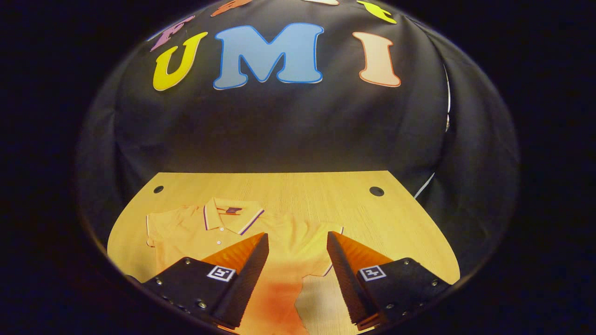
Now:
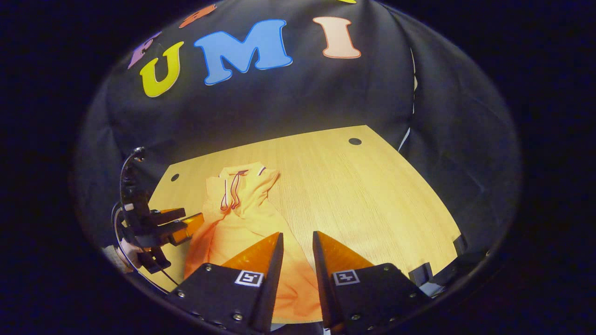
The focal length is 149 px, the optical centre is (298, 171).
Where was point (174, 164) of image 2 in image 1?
[163, 172]
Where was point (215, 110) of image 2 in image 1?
[219, 122]
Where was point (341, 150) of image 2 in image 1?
[360, 201]
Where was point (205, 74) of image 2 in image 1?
[216, 74]
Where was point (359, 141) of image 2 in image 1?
[381, 192]
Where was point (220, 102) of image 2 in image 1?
[226, 114]
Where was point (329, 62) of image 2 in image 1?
[364, 87]
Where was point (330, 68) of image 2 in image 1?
[364, 94]
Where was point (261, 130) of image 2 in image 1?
[268, 157]
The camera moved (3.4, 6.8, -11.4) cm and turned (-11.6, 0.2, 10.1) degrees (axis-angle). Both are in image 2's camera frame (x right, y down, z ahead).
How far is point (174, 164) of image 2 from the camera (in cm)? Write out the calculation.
Same point in image 1: (163, 172)
Lens distortion: too large to triangulate
Depth ≈ 63.2 cm
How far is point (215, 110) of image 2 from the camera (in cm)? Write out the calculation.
Same point in image 1: (219, 122)
Lens distortion: too large to triangulate
Depth ≈ 52.3 cm
